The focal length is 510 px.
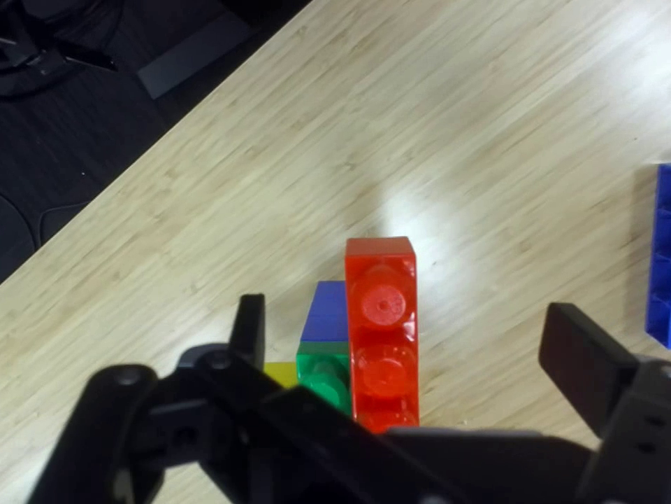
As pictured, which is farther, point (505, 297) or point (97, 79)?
point (97, 79)

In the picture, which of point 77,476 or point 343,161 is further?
point 343,161

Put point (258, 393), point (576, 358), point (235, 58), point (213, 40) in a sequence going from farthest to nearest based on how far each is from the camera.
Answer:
1. point (235, 58)
2. point (213, 40)
3. point (576, 358)
4. point (258, 393)

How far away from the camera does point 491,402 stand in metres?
0.423

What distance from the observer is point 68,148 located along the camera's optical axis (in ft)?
4.128

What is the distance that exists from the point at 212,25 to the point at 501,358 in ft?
3.094

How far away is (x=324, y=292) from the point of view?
14.74 inches

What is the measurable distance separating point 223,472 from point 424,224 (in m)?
0.296

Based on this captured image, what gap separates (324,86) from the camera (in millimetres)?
360

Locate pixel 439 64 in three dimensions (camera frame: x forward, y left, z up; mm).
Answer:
(353, -71, 128)

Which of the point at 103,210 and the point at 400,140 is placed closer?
the point at 400,140

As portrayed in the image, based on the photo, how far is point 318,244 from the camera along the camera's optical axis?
15.43 inches

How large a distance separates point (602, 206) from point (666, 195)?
0.129 ft

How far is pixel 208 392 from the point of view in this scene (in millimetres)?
106

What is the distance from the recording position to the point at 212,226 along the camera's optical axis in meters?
0.392

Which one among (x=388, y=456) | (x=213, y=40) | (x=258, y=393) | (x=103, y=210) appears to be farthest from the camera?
(x=213, y=40)

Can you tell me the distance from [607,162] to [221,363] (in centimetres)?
34.4

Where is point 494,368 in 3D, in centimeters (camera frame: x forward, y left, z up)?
(41.4, -12.7, -9.3)

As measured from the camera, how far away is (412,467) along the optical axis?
7.6 cm

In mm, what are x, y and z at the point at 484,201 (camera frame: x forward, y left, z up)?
(378, -108, 36)

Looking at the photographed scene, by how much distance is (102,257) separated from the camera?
0.404 m

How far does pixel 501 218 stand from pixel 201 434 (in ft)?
1.030

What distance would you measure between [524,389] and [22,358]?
424 mm
